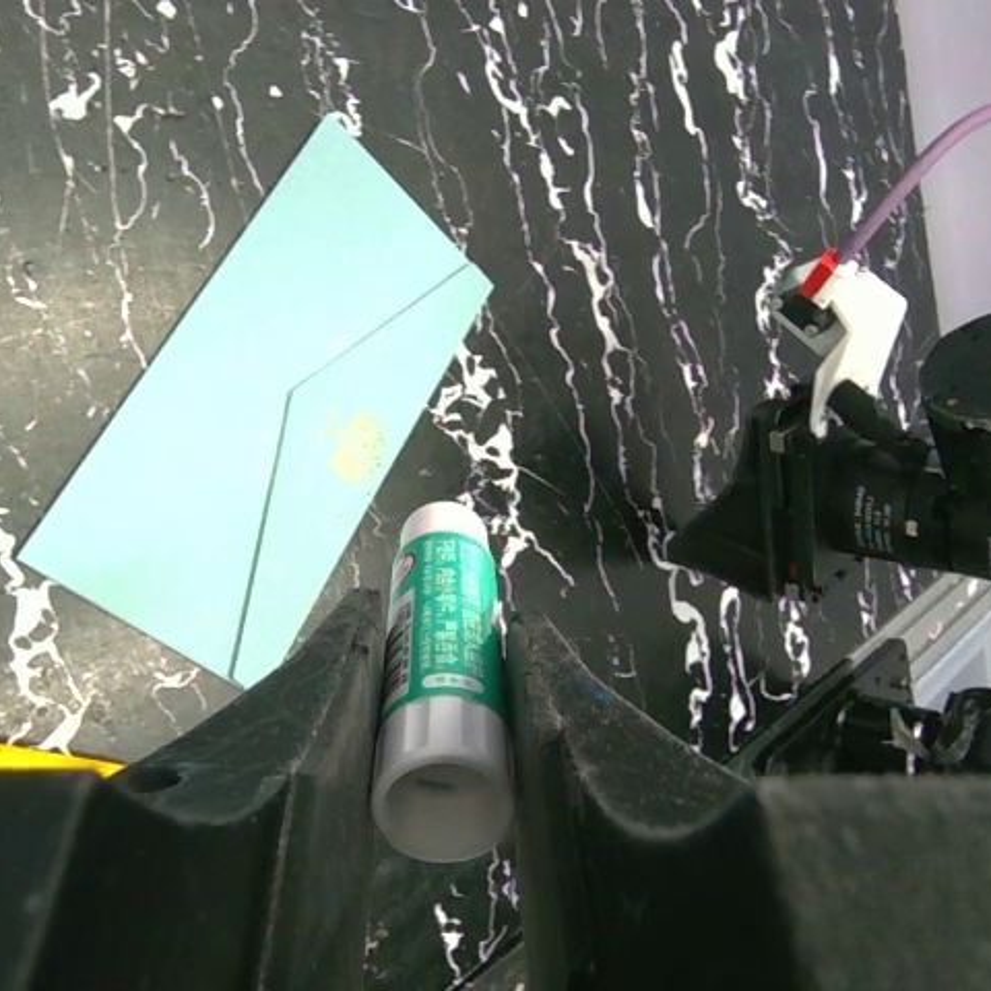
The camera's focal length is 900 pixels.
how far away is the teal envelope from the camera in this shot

34.3 centimetres

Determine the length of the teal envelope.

21.7 centimetres

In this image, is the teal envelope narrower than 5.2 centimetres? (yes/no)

no

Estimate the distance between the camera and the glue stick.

11.5 centimetres

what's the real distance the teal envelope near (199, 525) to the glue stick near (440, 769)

24.9 centimetres

